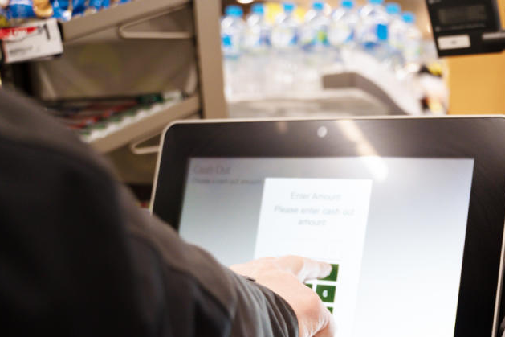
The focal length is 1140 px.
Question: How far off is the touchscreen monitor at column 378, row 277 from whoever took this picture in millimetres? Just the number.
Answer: 1023

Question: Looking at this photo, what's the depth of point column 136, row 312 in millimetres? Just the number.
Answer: 644

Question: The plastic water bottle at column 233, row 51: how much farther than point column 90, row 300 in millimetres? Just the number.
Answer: 2105

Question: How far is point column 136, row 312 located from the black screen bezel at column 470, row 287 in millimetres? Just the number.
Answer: 402

